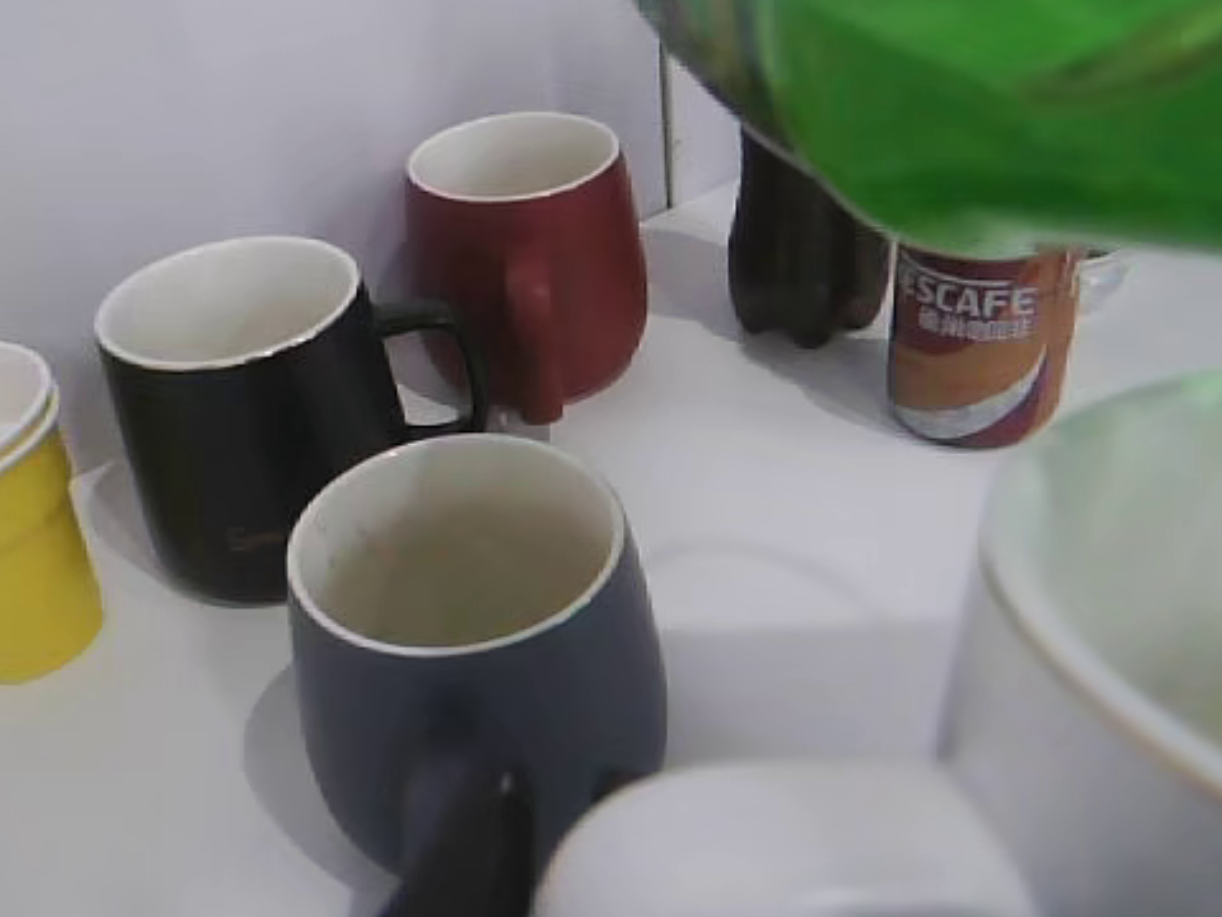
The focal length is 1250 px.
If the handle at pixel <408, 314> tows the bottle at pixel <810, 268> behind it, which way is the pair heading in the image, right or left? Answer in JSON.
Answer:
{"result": "left"}
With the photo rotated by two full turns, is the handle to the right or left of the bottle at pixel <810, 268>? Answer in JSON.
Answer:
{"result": "left"}
